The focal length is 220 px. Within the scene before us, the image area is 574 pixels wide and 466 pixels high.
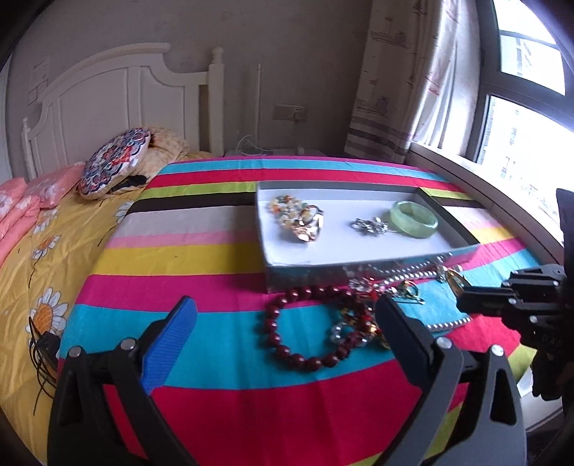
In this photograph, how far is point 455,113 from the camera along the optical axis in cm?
62.9

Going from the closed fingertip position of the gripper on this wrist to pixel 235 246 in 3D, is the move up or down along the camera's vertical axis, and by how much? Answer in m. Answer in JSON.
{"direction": "up", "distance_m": 0.024}

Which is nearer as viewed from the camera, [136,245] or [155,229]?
[136,245]

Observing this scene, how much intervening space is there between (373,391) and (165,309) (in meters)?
0.174

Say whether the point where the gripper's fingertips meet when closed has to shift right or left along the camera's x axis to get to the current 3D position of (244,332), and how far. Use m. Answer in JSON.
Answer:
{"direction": "left", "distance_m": 0.031}

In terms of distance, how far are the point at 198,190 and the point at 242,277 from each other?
0.684 feet

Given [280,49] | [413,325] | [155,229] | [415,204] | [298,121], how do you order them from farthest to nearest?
1. [298,121]
2. [280,49]
3. [415,204]
4. [155,229]
5. [413,325]

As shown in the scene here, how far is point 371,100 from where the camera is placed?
2.488 ft

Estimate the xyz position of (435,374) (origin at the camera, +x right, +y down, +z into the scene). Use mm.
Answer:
(50, 46, 50)

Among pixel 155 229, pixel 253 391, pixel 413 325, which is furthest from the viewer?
pixel 155 229

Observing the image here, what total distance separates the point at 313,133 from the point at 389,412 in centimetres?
120.5

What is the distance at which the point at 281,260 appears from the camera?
0.706 ft

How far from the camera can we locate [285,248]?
22.9 centimetres

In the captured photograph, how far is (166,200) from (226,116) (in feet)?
2.782

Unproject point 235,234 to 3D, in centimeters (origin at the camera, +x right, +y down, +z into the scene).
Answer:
(-5.8, -0.2, 24.8)

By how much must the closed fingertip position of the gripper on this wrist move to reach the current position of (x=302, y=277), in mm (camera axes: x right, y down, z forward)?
(13, -1, 46)

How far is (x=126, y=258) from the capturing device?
0.200 metres

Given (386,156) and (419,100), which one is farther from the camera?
(386,156)

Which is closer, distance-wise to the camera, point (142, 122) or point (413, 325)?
point (413, 325)

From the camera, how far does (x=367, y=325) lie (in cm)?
14.4

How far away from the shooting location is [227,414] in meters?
0.100

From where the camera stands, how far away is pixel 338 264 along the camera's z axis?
17.5 cm

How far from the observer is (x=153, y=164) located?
0.711 meters

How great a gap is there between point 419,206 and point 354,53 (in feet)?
3.551

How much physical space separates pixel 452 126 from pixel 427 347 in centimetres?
104.5

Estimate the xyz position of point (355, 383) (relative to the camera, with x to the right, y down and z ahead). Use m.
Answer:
(0.047, 0.101, 0.122)

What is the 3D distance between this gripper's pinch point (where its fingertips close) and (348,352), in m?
0.062
